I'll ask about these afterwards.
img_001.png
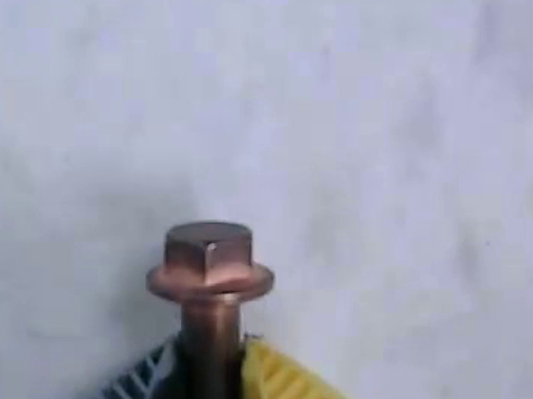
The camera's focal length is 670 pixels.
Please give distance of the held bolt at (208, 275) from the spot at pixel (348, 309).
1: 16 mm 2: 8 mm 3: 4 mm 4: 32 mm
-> 4
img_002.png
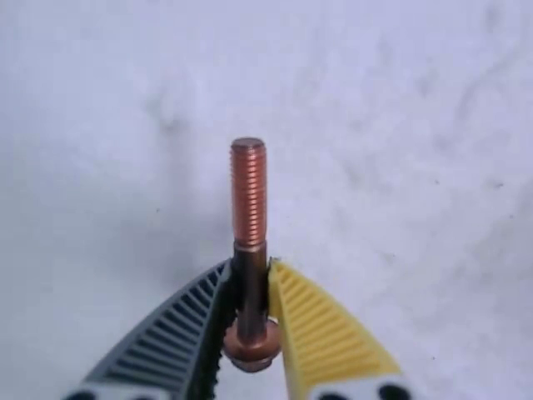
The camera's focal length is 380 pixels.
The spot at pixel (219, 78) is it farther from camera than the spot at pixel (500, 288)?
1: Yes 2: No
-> 2
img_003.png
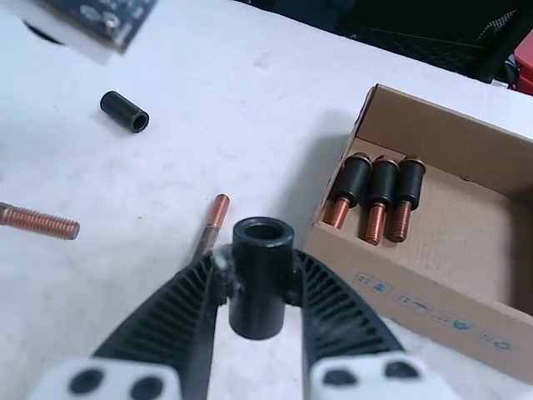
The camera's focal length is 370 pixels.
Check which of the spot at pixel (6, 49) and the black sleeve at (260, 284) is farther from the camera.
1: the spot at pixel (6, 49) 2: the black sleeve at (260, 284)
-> 1
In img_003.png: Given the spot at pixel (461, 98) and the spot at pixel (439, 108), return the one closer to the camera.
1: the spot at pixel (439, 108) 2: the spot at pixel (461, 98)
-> 1
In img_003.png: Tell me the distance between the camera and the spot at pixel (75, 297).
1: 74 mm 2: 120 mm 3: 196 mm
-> 3
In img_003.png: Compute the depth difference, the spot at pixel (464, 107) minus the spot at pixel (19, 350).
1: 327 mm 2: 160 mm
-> 2
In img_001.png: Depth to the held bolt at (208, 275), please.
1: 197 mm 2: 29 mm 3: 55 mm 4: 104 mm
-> 4
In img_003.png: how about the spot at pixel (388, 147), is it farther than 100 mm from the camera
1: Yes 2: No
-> 1
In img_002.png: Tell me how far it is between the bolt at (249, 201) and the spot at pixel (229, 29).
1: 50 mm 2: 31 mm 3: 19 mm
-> 1
